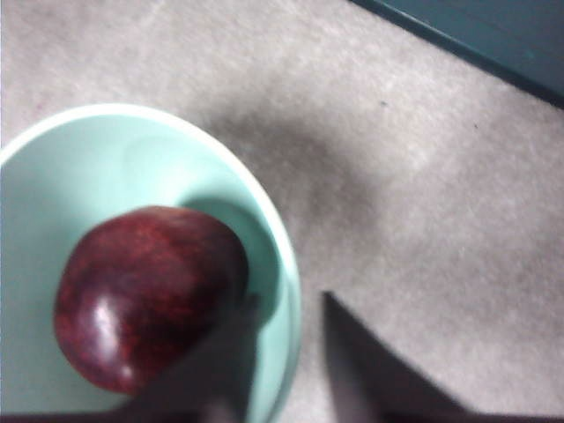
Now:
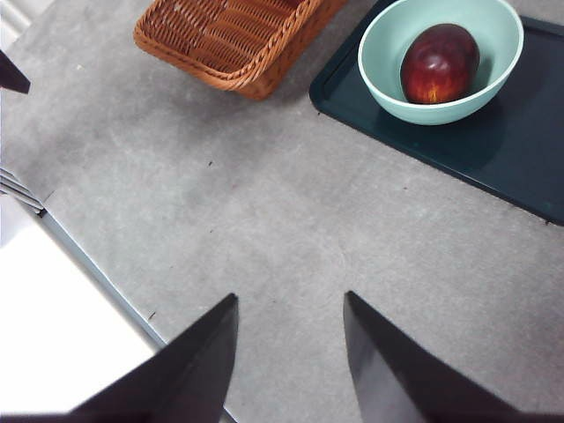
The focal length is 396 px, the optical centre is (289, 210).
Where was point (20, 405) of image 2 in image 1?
out of view
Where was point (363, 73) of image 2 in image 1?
out of view
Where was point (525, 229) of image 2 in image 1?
out of view
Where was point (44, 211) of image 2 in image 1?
out of view
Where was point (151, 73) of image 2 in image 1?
out of view
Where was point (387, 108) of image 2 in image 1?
out of view
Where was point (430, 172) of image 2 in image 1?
[437, 63]
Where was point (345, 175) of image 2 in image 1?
[255, 78]
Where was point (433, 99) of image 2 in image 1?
out of view
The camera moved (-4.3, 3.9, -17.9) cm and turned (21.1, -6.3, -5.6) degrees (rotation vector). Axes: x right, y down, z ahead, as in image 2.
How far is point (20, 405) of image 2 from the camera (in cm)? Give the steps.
Same point in image 1: out of view, so can't triangulate
Depth ~ 36.4 cm
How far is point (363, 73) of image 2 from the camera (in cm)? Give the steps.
Same point in image 1: out of view, so can't triangulate
Depth ~ 31.4 cm
